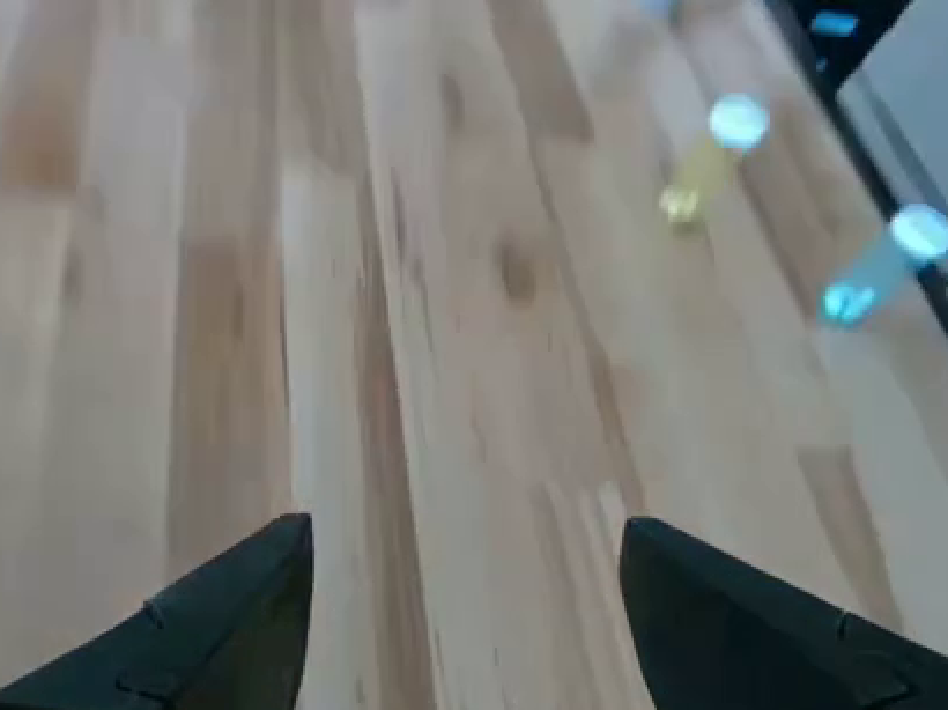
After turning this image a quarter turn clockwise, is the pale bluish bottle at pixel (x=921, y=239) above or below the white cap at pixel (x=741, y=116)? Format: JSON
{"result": "below"}
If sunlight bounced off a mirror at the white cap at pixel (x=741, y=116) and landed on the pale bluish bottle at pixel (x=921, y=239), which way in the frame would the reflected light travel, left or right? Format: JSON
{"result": "right"}
